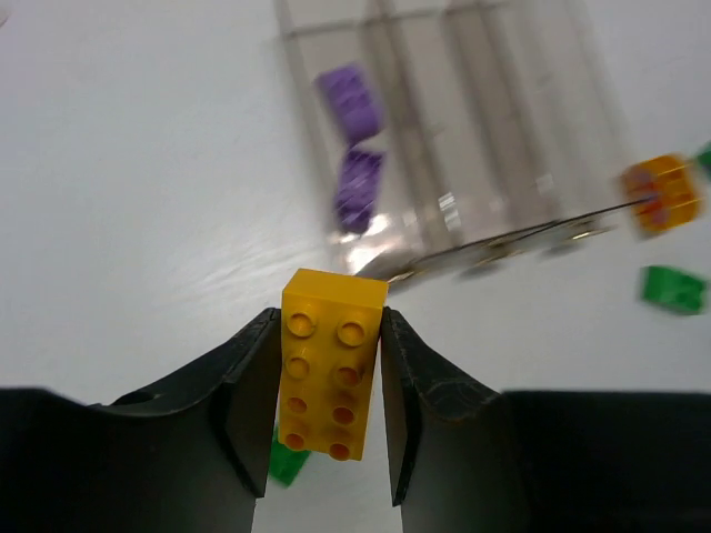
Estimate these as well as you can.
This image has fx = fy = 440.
(1) Check whether point (659, 338) lies at a greater depth than point (631, 483).
Solution: yep
(2) Check whether point (361, 173) lies at a greater depth than point (204, 462).
Solution: yep
(3) Check whether point (619, 352) lies at a greater depth than point (290, 393).
Solution: yep
(4) From this vantage point, how far off is point (359, 335)? I need it in cm.
Solution: It's about 13 cm away.
(5) How far is point (619, 352) from point (204, 462)? I need it in cm.
Solution: About 40 cm.
